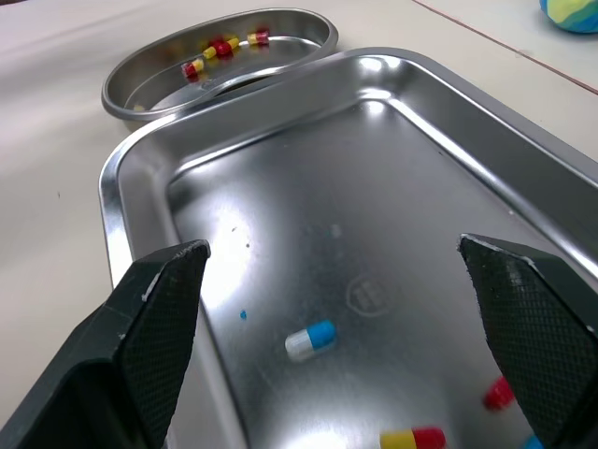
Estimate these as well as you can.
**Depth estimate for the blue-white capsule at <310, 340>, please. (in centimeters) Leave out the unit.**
14.5

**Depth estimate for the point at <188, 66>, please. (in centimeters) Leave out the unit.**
29.0

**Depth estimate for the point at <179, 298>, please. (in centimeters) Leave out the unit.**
8.0

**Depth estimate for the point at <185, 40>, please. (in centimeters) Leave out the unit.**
30.3

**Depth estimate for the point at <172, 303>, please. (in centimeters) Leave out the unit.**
7.6

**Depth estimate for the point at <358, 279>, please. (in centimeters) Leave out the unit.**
16.1

